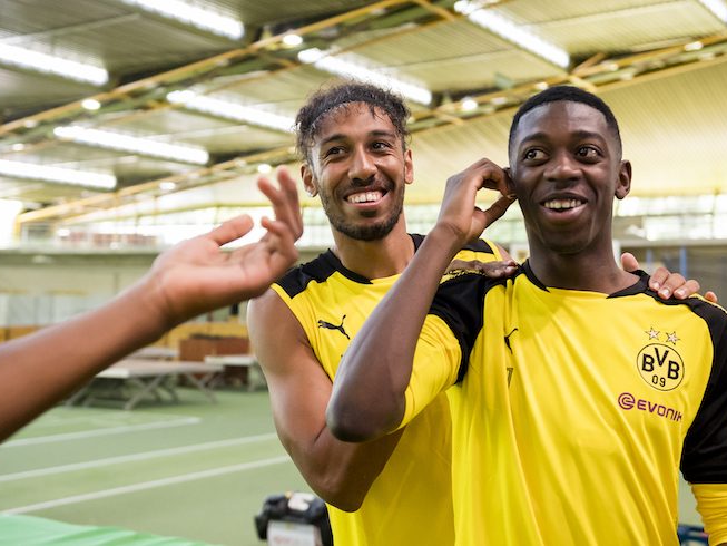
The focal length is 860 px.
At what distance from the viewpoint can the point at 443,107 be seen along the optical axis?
2600 centimetres

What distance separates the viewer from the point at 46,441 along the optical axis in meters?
11.7

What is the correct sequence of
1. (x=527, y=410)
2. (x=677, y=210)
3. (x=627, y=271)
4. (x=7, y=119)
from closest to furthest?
(x=527, y=410)
(x=627, y=271)
(x=7, y=119)
(x=677, y=210)

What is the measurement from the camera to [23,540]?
4.72 meters

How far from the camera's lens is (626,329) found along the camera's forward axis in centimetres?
186

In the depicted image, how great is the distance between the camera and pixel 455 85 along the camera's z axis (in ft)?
82.5

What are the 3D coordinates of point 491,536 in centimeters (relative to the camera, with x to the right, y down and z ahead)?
(26, 54, 177)

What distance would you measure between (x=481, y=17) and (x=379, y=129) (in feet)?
57.3

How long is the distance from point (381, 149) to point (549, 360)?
874 mm

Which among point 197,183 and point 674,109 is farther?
point 197,183

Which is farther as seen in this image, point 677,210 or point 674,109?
point 677,210

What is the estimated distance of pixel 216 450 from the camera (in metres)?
10.8

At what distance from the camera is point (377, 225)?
2437mm

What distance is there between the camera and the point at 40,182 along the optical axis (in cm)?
3314

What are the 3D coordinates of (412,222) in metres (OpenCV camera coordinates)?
(1.87, -1.93, 32.73)

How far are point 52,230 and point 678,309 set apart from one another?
33.3 metres

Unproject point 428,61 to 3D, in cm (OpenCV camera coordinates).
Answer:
(170, -555, 2257)

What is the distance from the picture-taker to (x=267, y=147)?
1238 inches

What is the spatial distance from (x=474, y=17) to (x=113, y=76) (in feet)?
30.7

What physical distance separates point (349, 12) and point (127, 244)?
16.6m

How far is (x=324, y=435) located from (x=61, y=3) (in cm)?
1675

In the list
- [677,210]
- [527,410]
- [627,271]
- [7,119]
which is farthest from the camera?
[677,210]

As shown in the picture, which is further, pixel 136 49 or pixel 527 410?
pixel 136 49
